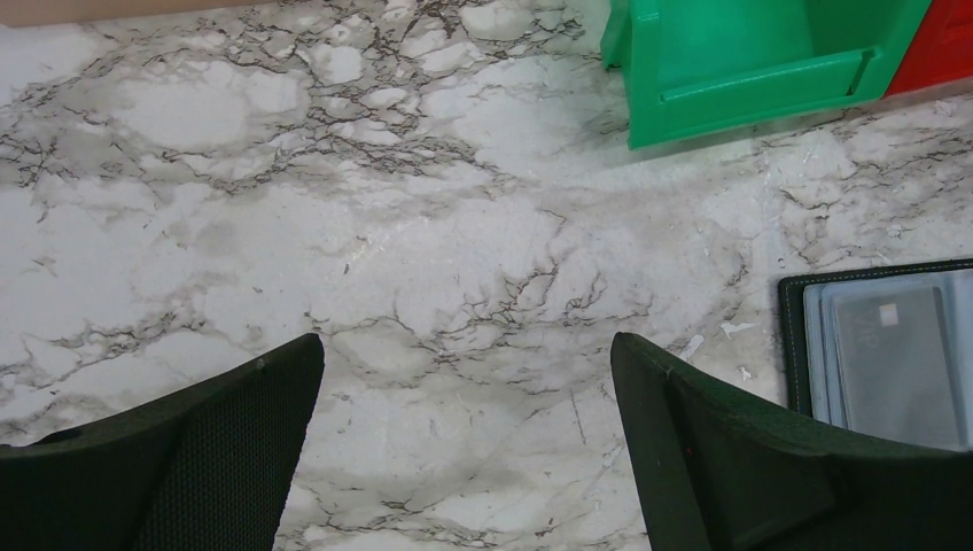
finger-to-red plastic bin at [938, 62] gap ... 25.1 cm.
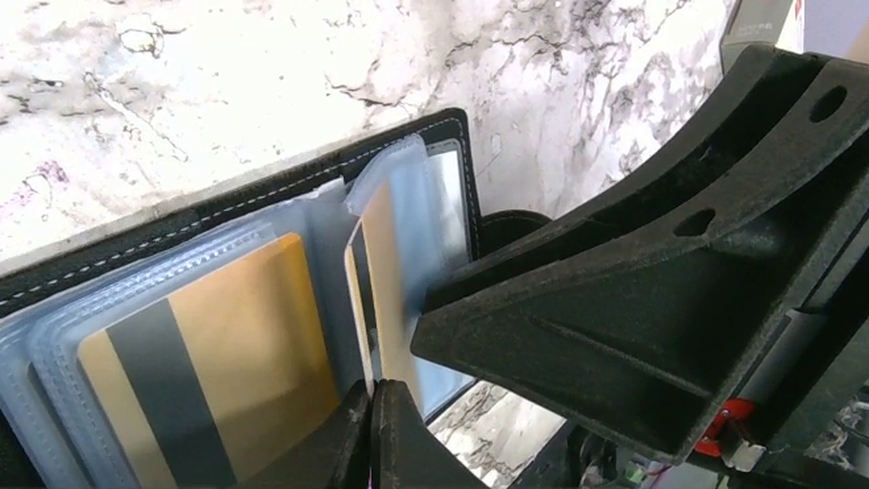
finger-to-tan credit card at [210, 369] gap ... 4.3 cm.
